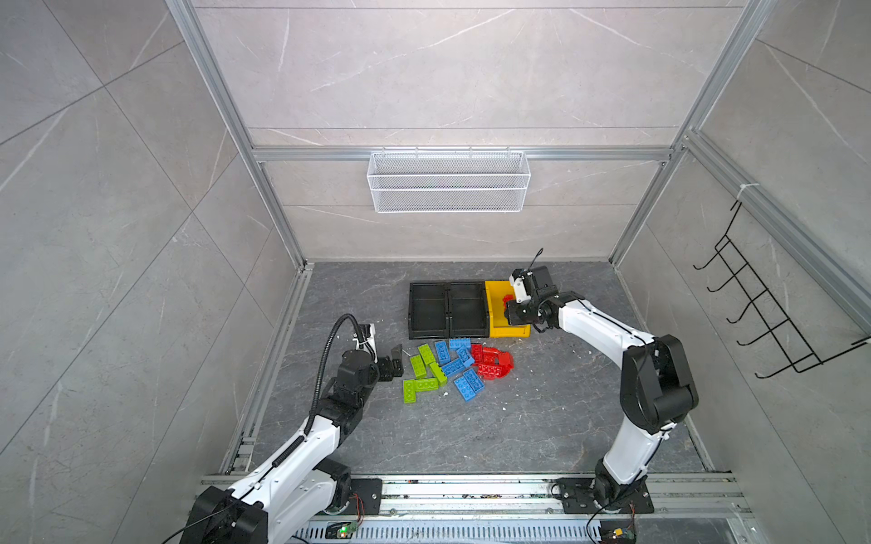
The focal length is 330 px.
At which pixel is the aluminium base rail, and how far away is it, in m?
(724, 502), 0.747 m
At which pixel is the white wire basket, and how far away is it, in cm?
(500, 187), 95.8 cm
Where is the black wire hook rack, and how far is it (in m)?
(802, 357), 0.590 m
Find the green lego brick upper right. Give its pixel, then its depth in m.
(427, 355), 0.963 m
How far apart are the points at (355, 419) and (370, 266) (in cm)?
68.8
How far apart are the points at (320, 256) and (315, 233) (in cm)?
11.2
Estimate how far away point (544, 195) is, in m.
1.059
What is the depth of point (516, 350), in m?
0.997
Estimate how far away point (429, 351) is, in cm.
97.2
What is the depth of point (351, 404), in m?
0.650
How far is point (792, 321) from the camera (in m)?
0.621
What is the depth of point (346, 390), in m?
0.639
